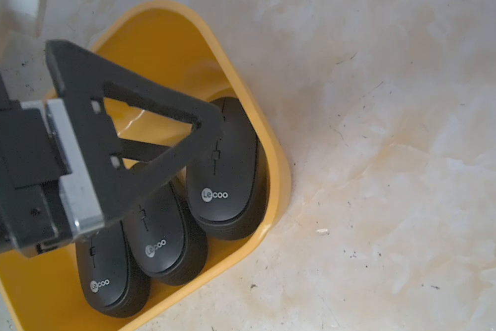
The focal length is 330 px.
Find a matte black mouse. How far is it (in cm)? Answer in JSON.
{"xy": [114, 283], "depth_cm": 25.1}
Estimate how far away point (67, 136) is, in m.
0.124
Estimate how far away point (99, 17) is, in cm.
29.4
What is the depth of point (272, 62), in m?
0.248
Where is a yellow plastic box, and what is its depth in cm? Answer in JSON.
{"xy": [48, 304], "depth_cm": 25.7}
